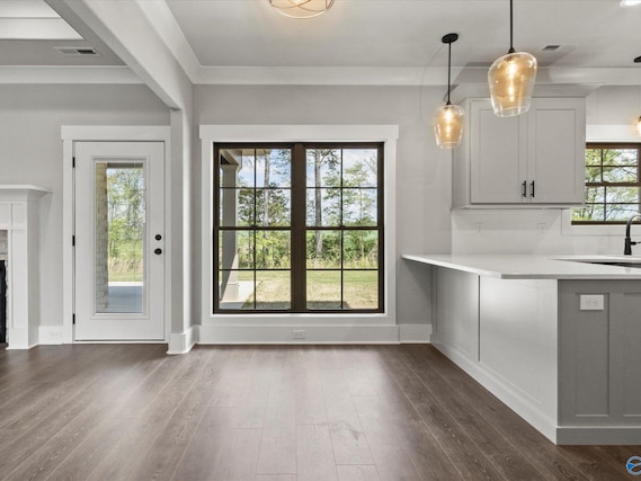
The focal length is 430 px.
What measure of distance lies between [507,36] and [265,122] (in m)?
2.33

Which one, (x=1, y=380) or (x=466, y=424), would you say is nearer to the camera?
(x=466, y=424)

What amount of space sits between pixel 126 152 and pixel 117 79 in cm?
72

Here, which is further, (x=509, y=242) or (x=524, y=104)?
(x=509, y=242)

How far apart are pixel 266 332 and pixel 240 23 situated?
2778 millimetres

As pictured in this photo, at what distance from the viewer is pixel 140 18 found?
2939 millimetres

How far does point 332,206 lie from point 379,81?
4.39ft

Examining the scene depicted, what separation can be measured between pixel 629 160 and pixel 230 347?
4.46 metres

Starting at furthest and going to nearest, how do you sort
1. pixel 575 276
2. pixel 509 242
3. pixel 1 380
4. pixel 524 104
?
1. pixel 509 242
2. pixel 1 380
3. pixel 524 104
4. pixel 575 276

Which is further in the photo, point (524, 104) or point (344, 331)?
point (344, 331)

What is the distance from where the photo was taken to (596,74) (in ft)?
13.7

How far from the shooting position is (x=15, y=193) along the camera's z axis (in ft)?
13.5

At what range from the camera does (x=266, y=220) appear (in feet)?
14.5

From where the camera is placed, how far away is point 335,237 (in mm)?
4404

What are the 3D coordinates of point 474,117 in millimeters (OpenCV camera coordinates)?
(1421, -1130, 3868)

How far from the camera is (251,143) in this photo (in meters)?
4.39

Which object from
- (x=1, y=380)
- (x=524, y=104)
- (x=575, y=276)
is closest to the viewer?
(x=575, y=276)

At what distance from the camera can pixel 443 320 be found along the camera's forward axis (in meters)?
3.96

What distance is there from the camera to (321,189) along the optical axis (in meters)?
4.40

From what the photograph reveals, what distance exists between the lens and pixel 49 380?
325cm

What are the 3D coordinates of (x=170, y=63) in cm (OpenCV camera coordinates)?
(-125, -148, 360)

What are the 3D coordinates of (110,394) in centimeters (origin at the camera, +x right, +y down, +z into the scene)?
(-143, 105, 296)

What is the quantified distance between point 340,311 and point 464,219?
1.57 meters
